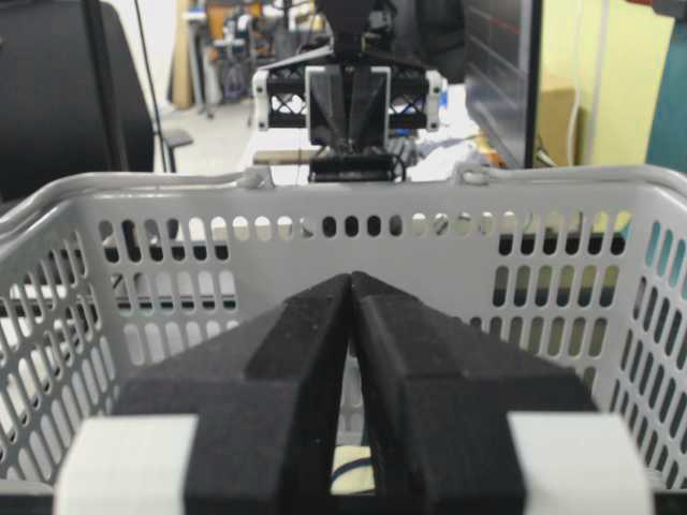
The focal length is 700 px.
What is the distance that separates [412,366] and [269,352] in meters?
0.02

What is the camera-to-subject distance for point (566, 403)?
0.08m

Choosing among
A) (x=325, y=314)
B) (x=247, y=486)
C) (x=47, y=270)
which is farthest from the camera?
(x=47, y=270)

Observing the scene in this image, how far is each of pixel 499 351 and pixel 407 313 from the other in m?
0.02

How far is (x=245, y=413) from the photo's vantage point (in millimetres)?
80

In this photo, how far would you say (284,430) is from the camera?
7.9 centimetres

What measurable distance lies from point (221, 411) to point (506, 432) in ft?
0.11

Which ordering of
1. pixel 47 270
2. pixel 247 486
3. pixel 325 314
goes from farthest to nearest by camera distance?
pixel 47 270
pixel 325 314
pixel 247 486

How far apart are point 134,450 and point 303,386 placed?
21 mm

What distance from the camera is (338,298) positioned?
0.13 m

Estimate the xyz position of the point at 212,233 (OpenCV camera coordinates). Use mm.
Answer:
(-84, -23, 463)

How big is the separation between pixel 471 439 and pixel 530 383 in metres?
0.01

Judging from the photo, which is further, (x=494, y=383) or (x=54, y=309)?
(x=54, y=309)

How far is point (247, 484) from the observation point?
7.5 cm

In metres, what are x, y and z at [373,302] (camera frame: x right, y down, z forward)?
(0.006, 0.006, 0.125)

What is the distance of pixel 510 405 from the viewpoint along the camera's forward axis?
0.263 feet

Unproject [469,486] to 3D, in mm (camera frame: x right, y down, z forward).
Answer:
(14, 23, 74)

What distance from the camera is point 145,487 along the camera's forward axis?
7.1cm

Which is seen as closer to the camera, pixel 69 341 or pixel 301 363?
pixel 301 363

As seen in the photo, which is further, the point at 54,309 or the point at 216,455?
the point at 54,309

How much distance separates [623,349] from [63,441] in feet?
1.21

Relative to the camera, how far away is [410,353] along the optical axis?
9.7 centimetres

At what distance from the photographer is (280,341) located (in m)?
0.10
